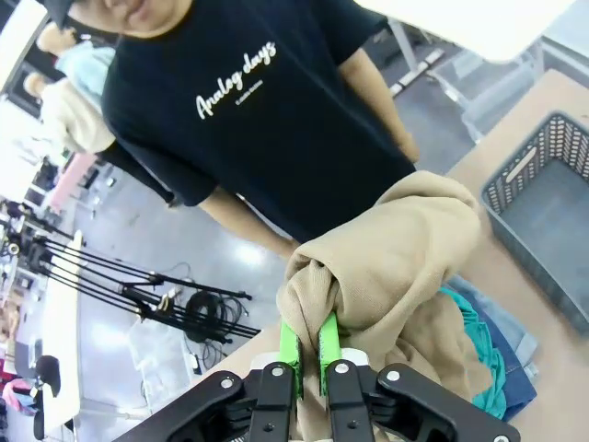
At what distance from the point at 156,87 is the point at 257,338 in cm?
55.5

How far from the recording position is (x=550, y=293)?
395 mm

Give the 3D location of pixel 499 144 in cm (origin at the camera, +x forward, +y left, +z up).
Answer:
(56.8, -40.8, 15.4)

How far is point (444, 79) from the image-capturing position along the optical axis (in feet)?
5.279

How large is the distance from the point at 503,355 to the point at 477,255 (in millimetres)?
191

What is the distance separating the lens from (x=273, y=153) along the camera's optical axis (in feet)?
1.847

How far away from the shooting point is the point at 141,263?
2.867 m

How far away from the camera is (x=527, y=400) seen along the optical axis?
13.32 inches

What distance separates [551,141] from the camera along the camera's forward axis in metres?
0.447

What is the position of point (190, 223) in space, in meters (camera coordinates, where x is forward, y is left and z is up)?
(2.638, 0.841, -0.012)

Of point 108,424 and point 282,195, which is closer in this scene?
point 282,195

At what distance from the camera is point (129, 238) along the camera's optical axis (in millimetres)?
3202

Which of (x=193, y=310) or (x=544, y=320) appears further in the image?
(x=193, y=310)

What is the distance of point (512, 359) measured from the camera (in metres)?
0.380

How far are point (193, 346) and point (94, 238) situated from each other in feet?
8.909

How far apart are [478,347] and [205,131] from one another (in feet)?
1.667

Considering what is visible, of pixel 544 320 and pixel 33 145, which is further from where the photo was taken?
pixel 33 145

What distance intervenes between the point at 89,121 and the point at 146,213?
1.322 m

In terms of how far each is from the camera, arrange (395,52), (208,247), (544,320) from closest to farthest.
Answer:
(544,320) < (395,52) < (208,247)

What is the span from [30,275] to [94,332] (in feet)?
12.553

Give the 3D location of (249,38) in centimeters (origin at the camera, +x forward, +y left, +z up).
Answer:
(42.7, 6.3, 26.1)

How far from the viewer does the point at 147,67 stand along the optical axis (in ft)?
1.342

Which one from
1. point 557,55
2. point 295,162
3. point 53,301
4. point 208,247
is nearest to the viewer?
point 295,162
